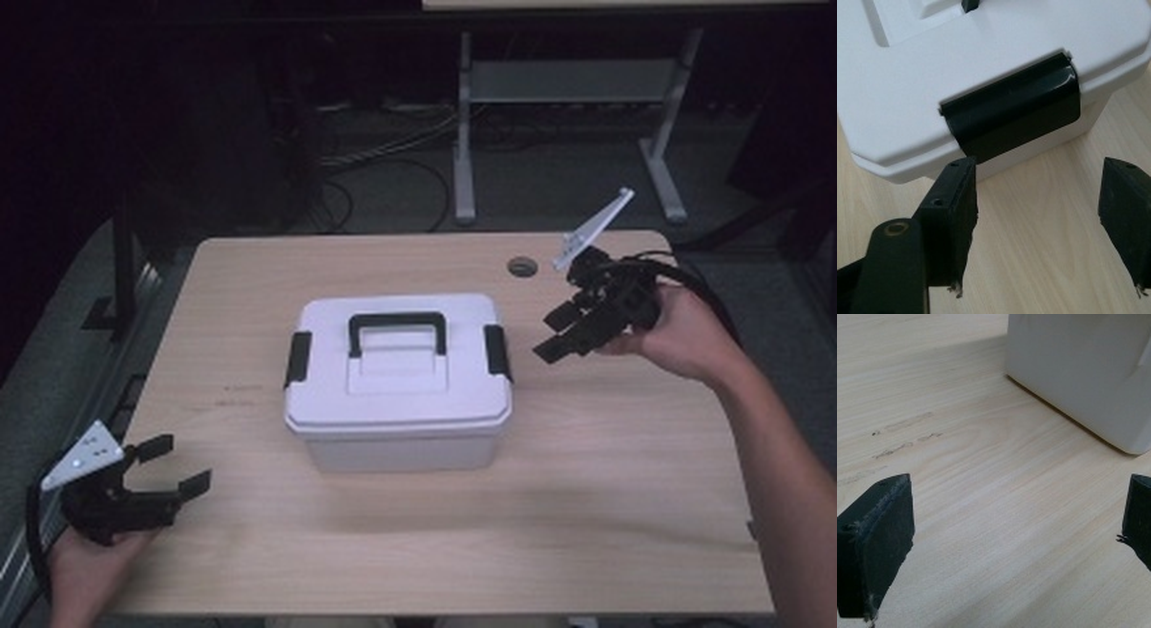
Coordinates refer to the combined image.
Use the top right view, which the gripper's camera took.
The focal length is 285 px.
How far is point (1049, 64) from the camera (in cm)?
14.1
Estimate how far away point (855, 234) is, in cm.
27.7
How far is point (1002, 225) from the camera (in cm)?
26.7
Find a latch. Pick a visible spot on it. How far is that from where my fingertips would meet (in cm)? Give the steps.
Where the fingertips would meet: pixel (1033, 173), depth ≈ 11.2 cm
Latch: pixel (1015, 110), depth ≈ 14.0 cm
Forward = object depth - fingertip depth = 14.0 - 11.2 = 2.8 cm
Right of the fingertips ≈ -0.6 cm
Down from the fingertips ≈ -2.9 cm
Total distance = √(forward² + right² + down²) = √(2.8² + (-0.6)² + (-2.9)²) = 4.1 cm
